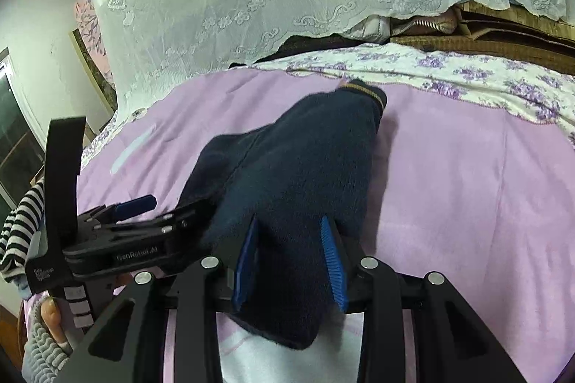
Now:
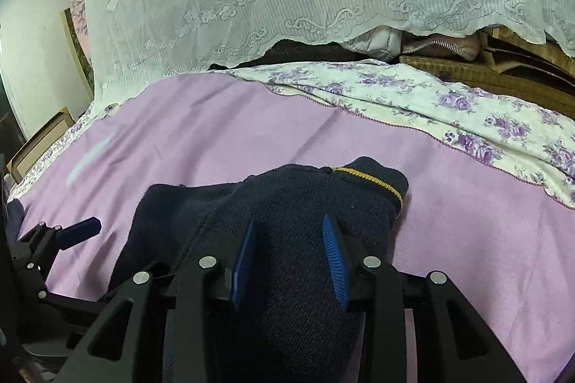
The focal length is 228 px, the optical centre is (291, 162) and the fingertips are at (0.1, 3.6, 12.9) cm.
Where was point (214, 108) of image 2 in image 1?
[246, 92]
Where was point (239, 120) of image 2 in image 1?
[268, 97]
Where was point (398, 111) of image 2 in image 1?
[388, 74]
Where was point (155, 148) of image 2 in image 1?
[202, 125]
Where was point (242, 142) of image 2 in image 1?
[274, 110]
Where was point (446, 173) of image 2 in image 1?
[424, 107]
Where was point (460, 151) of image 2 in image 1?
[434, 93]
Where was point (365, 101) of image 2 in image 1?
[363, 71]
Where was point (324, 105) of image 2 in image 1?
[333, 78]
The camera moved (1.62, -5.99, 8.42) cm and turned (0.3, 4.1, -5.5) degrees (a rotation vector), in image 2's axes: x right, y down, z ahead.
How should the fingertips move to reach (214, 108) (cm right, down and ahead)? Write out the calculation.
In image 1: (246, 92)
Lens distortion: too large to triangulate
Estimated depth ≈ 33.5 cm
Right of the camera ≈ -11.9 cm
Down from the camera ≈ -8.5 cm
Offset = (right, down, depth) − fingertips = (-11.9, -8.5, 33.5) − (0.1, 3.6, 12.9) = (-12.0, -12.1, 20.6) cm
Is that point where the fingertips would close? no
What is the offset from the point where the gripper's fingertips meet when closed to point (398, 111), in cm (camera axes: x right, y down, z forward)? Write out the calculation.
In image 1: (388, 74)
Lens distortion: too large to triangulate
Estimated depth ≈ 22.4 cm
Right of the camera ≈ 11.7 cm
Down from the camera ≈ -5.6 cm
Offset = (right, down, depth) − fingertips = (11.7, -5.6, 22.4) − (0.1, 3.6, 12.9) = (11.6, -9.2, 9.5) cm
Is that point where the fingertips would close? no
